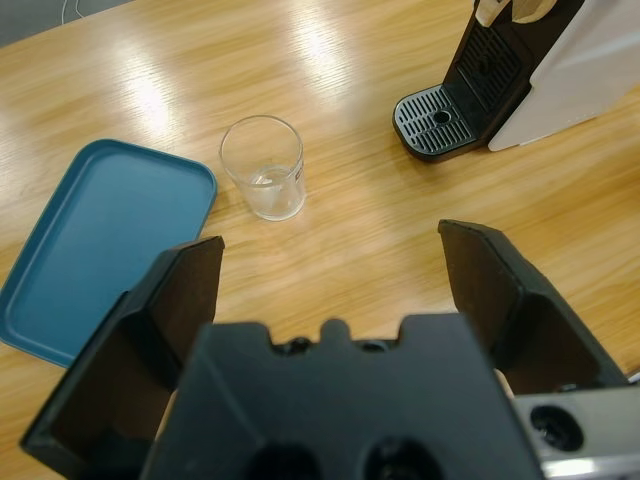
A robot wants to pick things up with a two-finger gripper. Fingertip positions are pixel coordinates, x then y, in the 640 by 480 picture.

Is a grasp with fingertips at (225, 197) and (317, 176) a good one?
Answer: Yes

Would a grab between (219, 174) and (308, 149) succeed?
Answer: Yes

